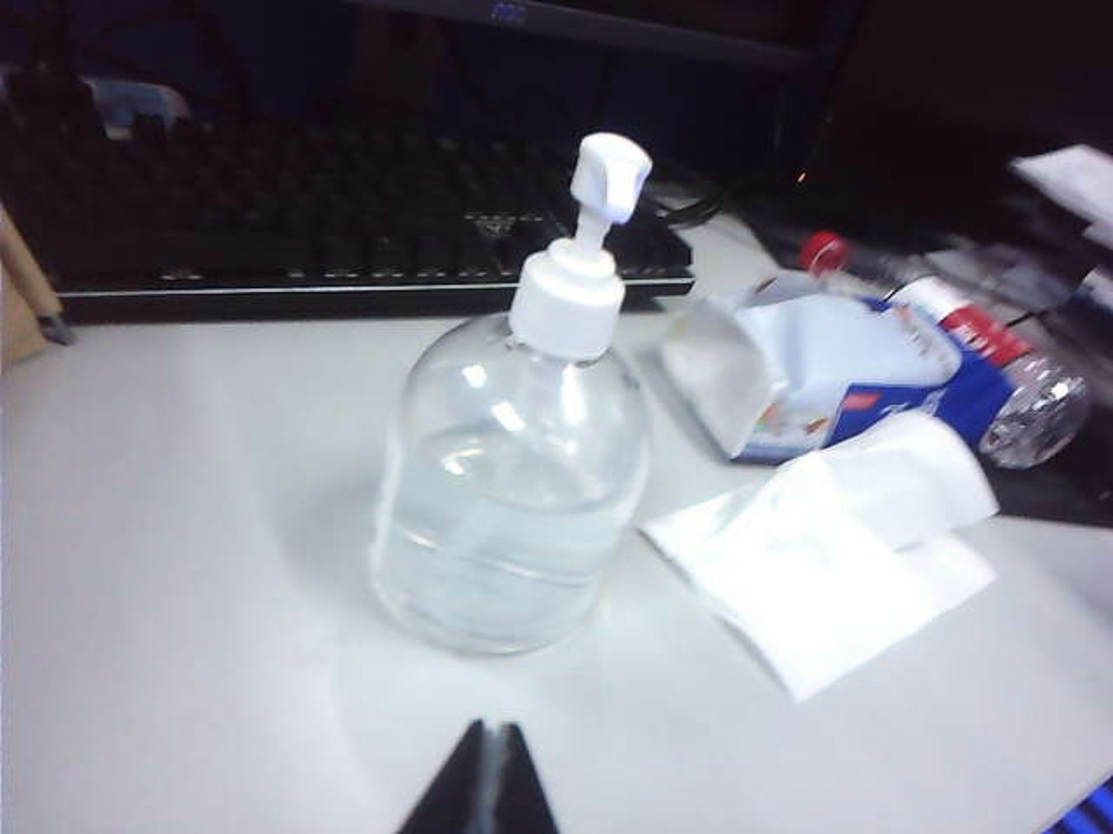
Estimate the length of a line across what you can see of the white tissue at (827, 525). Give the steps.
Physical span ≈ 8.6 cm
Endpoints: (789, 462), (898, 640)
Span in pixels = √((898 − 789)² + (640 − 462)²) = 209 px
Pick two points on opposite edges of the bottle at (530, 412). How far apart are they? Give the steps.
Physical span ≈ 16.3 cm
Endpoints: (460, 648), (614, 134)
Span in pixels = √((614 − 460)² + (648 − 134)²) = 537 px
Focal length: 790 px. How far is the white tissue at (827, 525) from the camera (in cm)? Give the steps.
Depth = focal length × physical span / span in pixels = 790 × 8.6 / 209 = 32.5 cm
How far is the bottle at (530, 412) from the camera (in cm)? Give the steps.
Depth = focal length × physical span / span in pixels = 790 × 16.3 / 537 = 24.0 cm
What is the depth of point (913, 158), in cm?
66.8
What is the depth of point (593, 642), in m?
0.285
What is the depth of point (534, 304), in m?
0.217
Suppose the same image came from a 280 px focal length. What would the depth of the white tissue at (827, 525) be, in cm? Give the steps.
Depth = focal length × physical span / span in pixels = 280 × 8.6 / 209 = 11.5 cm
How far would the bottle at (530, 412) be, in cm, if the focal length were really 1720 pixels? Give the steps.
Depth = focal length × physical span / span in pixels = 1720 × 16.3 / 537 = 52.2 cm
